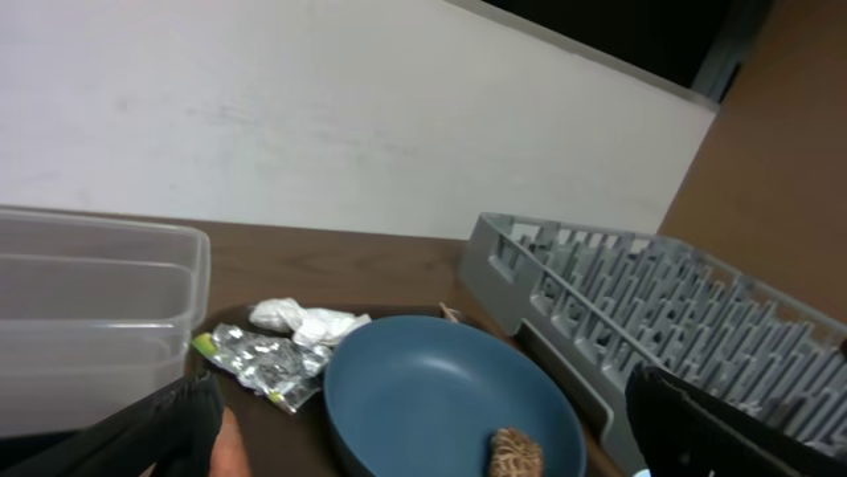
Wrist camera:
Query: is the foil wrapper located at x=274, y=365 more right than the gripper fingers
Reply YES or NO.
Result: NO.
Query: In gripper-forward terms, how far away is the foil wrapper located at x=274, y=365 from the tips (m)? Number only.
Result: 0.192
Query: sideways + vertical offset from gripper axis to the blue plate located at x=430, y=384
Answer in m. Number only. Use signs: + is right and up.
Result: (0.004, -0.221)
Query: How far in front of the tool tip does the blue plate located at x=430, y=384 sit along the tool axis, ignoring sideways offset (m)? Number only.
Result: 0.225
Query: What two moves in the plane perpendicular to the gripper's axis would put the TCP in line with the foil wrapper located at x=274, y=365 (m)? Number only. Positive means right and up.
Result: (-0.121, -0.168)
